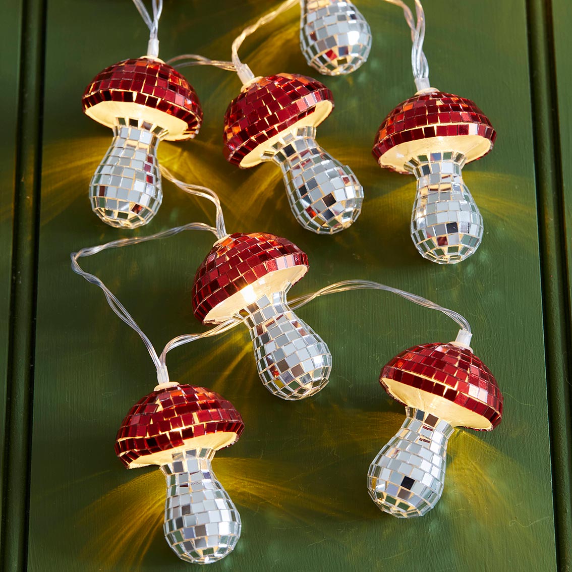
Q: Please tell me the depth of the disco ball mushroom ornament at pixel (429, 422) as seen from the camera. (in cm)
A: around 42.0 centimeters
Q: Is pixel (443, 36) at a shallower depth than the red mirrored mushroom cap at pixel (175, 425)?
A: no
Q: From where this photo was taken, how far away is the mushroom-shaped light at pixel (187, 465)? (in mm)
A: around 415 millimeters
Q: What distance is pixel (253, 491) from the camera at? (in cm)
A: around 44.2 centimeters
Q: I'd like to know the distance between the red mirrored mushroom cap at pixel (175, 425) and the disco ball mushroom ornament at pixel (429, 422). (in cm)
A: around 9.9 centimeters
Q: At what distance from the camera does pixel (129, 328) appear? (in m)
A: around 0.460 meters
